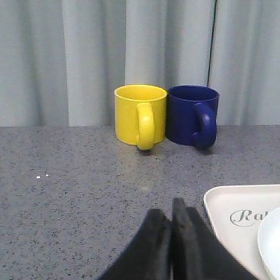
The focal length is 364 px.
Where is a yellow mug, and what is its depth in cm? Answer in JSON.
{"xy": [141, 116], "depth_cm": 55.9}
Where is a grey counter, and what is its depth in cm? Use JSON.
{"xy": [29, 189], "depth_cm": 48.1}
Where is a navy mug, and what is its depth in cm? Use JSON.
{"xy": [192, 114], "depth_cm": 58.7}
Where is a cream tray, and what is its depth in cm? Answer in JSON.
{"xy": [218, 200], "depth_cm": 47.1}
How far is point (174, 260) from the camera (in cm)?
11.4
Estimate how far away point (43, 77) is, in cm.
66.3
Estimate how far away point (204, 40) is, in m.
0.631
